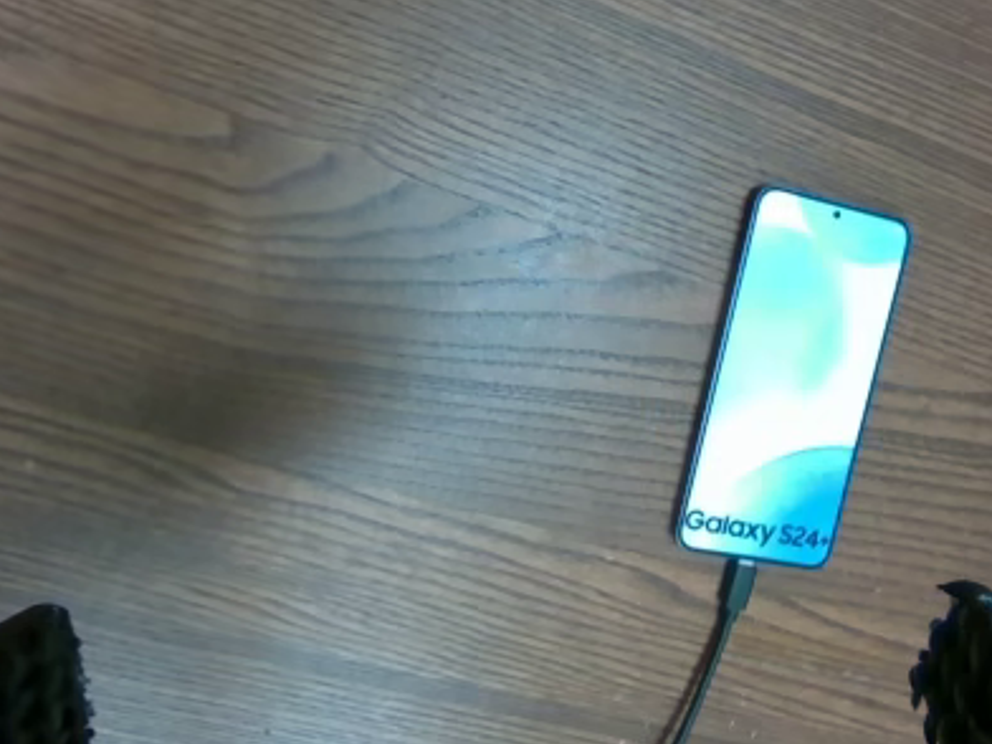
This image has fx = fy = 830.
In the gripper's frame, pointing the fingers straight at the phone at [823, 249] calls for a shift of 14.3cm right and 3.6cm down.
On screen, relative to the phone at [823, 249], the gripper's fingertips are lower.
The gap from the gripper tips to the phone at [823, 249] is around 29.6cm.
